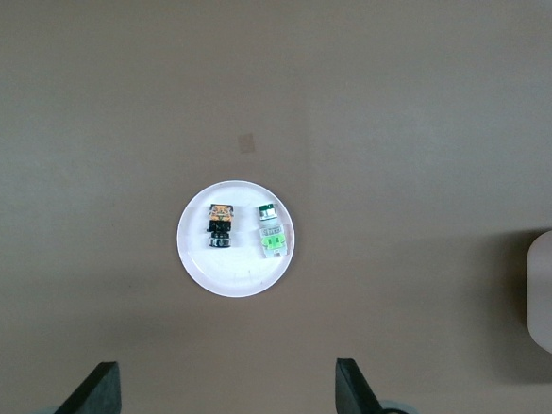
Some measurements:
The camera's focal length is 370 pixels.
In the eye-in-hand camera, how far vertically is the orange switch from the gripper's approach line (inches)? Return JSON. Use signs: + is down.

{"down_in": -1.2}

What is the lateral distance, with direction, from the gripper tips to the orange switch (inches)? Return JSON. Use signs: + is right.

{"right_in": -1.6}

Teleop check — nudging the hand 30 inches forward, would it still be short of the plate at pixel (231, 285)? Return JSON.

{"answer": false}

